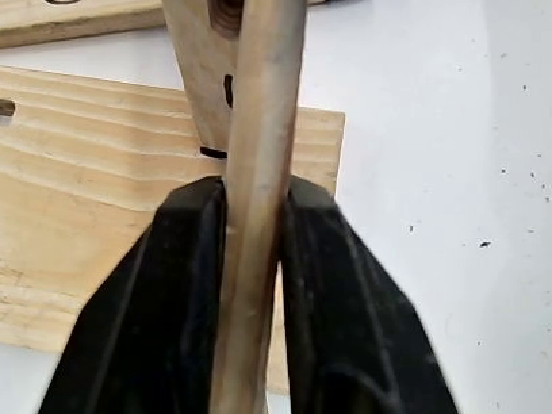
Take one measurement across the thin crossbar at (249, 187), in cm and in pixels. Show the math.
Real size ≈ 1.2 cm
Opposite edges: (225, 185), (285, 192)
Size in the image = √((285 - 225)² + (192 - 185)²) = 60 px
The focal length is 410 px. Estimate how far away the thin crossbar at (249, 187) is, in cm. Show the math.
Distance = focal length · real size / size in the image = 410 · 1.2 / 60 = 8.2 cm
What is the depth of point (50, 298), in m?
0.18
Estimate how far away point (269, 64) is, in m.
0.08
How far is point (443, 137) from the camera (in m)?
0.21
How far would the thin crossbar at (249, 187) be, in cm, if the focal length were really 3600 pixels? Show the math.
Distance = focal length · real size / size in the image = 3600 · 1.2 / 60 = 72.0 cm
